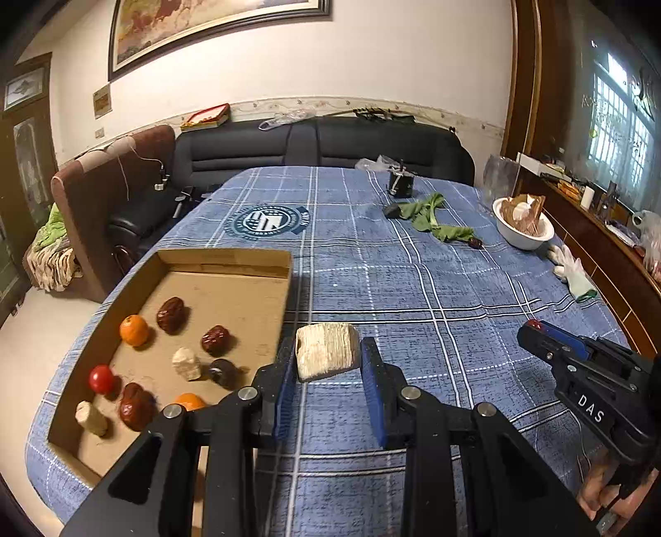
In reality, the white chunk located at [326, 347] is 28 millimetres wide.
Of the cardboard tray and the white bowl, nearest the camera position is the cardboard tray.
